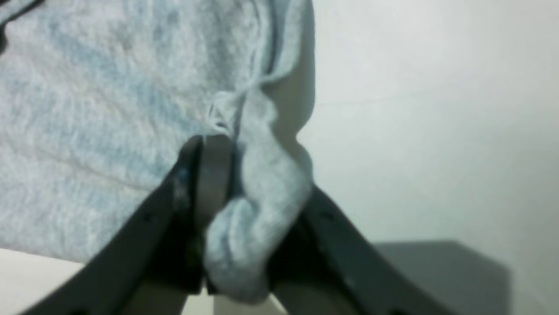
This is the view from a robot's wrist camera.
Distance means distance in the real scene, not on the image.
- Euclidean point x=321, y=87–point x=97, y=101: 7.7 cm
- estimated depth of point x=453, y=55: 10.6 cm
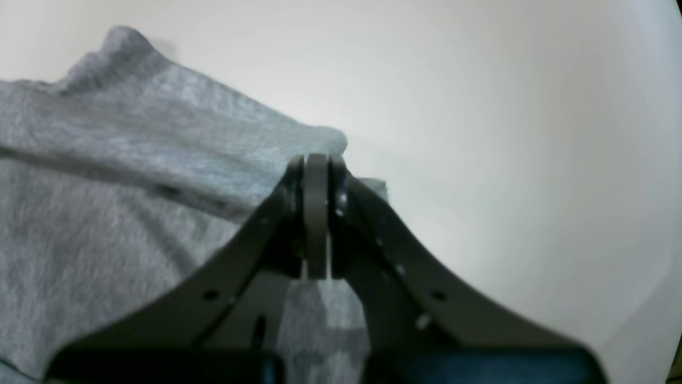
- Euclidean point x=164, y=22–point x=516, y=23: 29.9 cm
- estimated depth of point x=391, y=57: 23.7 cm
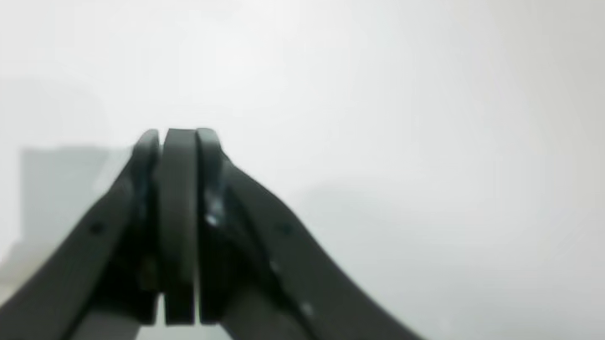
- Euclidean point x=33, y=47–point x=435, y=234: 16.4 cm
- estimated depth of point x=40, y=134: 14.6 cm
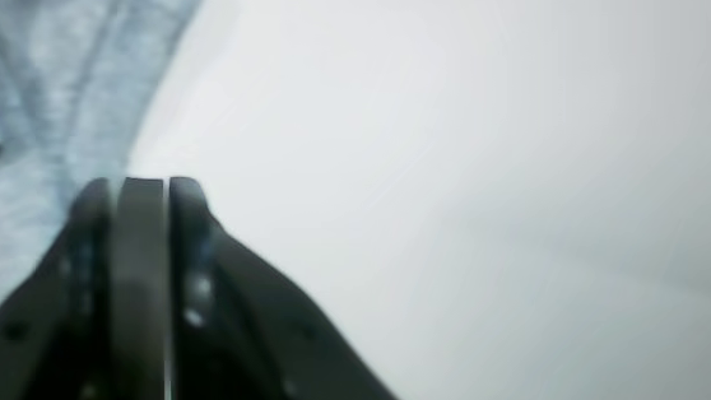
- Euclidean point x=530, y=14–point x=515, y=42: 1.1 cm
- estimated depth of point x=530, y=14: 25.9 cm
